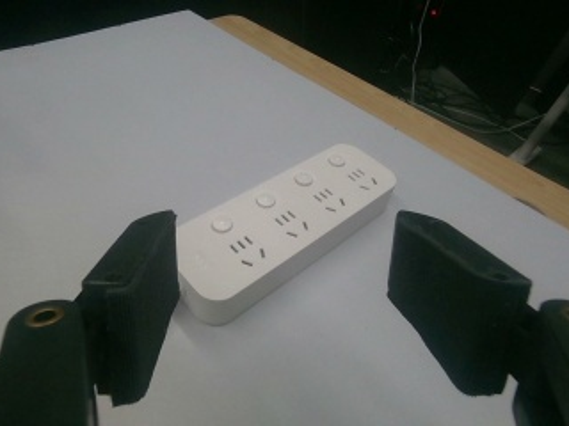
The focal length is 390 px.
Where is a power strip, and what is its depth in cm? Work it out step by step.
Position in the image: (288, 228)
Opposite edges: (254, 189), (308, 264)
Apparent size = √((308 − 254)² + (264 − 189)²) = 92 px
Actual size ≈ 7.1 cm
Depth = focal length × actual size / apparent size = 390 × 7.1 / 92 = 30.1 cm
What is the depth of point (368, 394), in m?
0.236
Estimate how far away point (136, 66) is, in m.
0.495
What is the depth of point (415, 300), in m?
0.090
